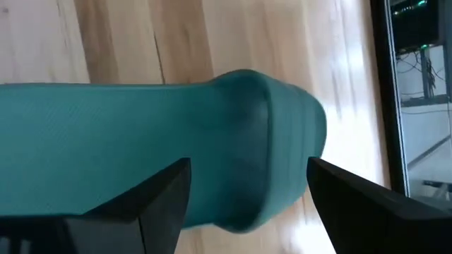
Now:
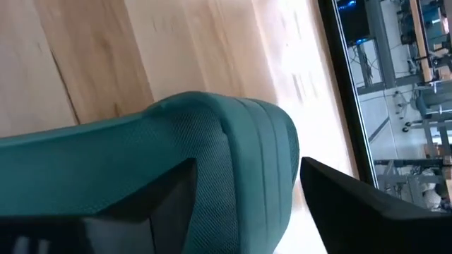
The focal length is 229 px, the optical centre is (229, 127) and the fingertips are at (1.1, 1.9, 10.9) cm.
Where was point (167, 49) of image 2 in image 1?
[228, 39]
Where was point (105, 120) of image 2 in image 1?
[180, 84]
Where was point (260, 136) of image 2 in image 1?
[292, 118]
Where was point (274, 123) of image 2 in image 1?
[306, 110]
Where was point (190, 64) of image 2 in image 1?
[243, 52]
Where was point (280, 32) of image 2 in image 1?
[325, 30]
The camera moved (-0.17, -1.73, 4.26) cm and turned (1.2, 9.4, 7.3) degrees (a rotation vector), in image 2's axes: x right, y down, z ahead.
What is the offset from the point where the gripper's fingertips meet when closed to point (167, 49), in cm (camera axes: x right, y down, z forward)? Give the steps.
Same point in image 1: (228, 39)
Lens distortion: small
Without the rotation = (228, 39) rotated by (-1.2, -9.4, -7.3) degrees = (179, 46)
Disparity in x = 179 − 167 = 12 px
Pixels from centre = 179 − 229 = -50 px
Depth = (focal length × move right − pixels from centre × move ahead) / disparity = (229 × (-0.17) − (-50) × 4.26) / 12 = (-38.93 − (-213)) / 12 = 174.07 / 12 = 14.5 cm
Right of the camera = (x − centre x) × depth / focal length = (167 − 229) × 14.5 / 229 = -3.9 cm
Down from the camera = (y − centre y) × depth / focal length = (49 − 127) × 14.5 / 229 = -4.9 cm
From the fingertips = (right, down, depth) − fingertips = (-3.9, -4.9, 14.5) − (1.1, 1.9, 10.9) = (-5.0, -6.8, 3.6) cm
If I closed now, would that point be between the fingertips? no
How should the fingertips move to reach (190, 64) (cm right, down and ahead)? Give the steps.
Same point in image 1: (243, 52)
Lens distortion: small
Without the rotation = (243, 52) rotated by (-1.2, -9.4, -7.3) degrees = (196, 58)
Disparity in x = 196 − 190 = 6 px, too small to triangulate
Depth by eye ≈ 16.3 cm
Right of the camera = (x − centre x) × depth / focal length = (190 − 229) × 16.3 / 229 = -2.8 cm
Down from the camera = (y − centre y) × depth / focal length = (64 − 127) × 16.3 / 229 = -4.5 cm
From the fingertips = (right, down, depth) − fingertips = (-2.8, -4.5, 16.3) − (1.1, 1.9, 10.9) = (-3.9, -6.4, 5.4) cm
If I closed now, would that point be between the fingertips? no
